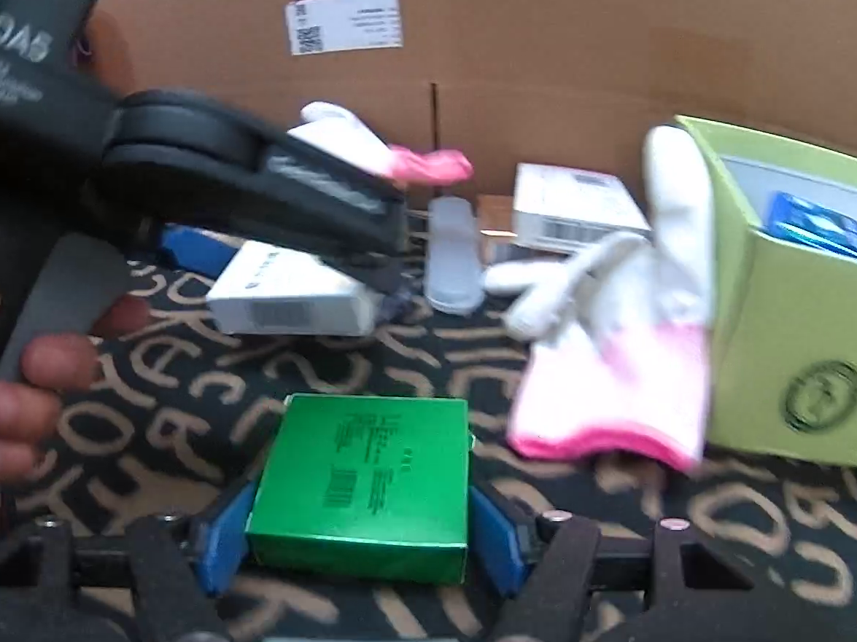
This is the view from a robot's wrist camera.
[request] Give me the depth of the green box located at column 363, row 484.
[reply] 130 mm
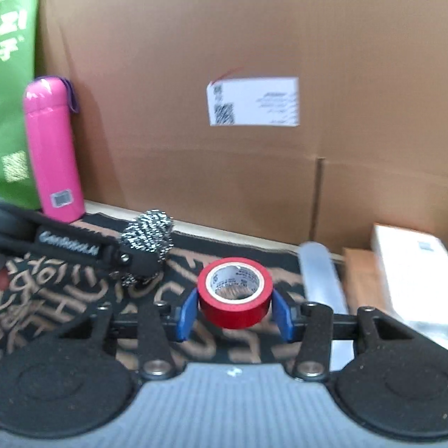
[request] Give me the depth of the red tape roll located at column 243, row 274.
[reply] 134 mm
